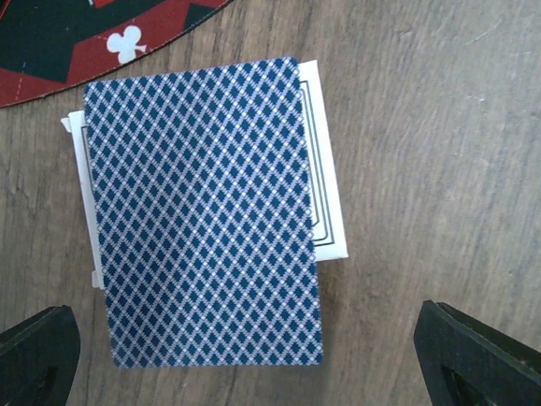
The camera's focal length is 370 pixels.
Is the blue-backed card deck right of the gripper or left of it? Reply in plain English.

From what I can see, left.

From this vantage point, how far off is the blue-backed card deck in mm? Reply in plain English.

103mm from the camera.

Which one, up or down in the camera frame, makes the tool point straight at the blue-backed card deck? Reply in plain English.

The gripper should go up.

